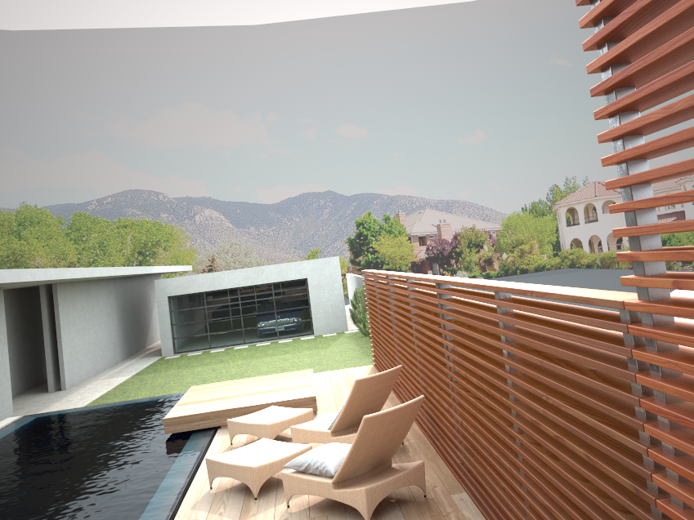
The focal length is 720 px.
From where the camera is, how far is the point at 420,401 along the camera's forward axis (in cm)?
598

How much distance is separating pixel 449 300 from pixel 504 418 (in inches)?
55.5

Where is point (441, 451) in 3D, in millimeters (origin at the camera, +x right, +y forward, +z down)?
(900, 7025, 1805)

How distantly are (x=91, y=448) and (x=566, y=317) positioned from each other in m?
8.14

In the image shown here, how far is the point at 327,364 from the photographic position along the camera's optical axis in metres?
18.9

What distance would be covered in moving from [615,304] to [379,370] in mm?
10174

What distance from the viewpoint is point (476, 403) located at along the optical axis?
5.22 metres

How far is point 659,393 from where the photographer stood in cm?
248

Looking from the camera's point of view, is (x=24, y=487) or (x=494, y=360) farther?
(x=24, y=487)

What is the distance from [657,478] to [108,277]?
21.7 m

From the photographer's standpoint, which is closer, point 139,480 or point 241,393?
point 139,480

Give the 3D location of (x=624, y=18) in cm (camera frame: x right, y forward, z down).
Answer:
(88, 222, -77)

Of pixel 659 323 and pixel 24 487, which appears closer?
pixel 659 323

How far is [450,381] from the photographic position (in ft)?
20.1

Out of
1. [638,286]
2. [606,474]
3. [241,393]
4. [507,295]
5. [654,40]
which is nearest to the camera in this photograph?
[654,40]

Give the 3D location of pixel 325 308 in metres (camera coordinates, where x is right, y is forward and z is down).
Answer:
(-0.78, 27.18, 1.77)

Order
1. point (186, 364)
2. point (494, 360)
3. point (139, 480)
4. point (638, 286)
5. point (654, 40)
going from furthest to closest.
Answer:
point (186, 364) → point (139, 480) → point (494, 360) → point (638, 286) → point (654, 40)

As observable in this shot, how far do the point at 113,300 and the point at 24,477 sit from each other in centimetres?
1859

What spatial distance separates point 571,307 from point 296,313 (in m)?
24.1

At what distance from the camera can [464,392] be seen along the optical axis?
5625 millimetres

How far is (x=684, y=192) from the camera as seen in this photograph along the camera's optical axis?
6.70 feet

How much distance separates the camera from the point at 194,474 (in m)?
7.92

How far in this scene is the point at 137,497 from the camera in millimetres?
7254
